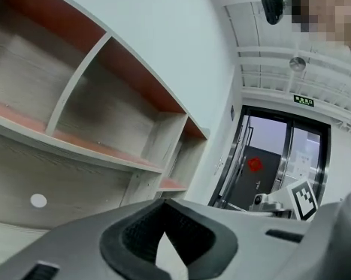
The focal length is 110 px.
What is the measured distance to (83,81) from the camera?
0.216 m

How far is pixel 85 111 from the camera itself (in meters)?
0.239

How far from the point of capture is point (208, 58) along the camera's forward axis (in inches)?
27.03

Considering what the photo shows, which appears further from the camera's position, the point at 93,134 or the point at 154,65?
the point at 154,65

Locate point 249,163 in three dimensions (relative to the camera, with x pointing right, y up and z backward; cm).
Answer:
(206.4, -62.0, -282.9)

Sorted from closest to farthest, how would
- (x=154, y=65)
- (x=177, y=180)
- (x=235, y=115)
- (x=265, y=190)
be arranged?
(x=154, y=65) → (x=177, y=180) → (x=235, y=115) → (x=265, y=190)

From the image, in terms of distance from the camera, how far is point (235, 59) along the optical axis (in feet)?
4.197

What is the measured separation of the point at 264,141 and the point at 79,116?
125.59 inches

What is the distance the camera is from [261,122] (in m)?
2.236

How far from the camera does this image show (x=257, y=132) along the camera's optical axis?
238.5cm

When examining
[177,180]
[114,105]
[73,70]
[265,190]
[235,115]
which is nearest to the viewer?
[73,70]

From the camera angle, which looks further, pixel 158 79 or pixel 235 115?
pixel 235 115

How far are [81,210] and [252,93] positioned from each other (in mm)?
2565

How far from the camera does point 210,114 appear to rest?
35.52 inches

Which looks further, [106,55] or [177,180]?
[177,180]

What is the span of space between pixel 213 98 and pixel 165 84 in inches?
26.76

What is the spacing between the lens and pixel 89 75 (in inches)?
8.79

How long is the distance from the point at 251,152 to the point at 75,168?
3.541m

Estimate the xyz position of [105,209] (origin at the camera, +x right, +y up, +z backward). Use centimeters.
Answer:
(-25.9, -26.1, -33.0)

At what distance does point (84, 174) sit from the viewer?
0.263 metres

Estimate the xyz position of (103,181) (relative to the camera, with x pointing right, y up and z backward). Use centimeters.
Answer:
(-23.7, -13.9, -31.5)

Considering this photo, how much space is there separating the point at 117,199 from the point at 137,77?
43.3cm

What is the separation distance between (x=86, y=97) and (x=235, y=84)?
1796 millimetres
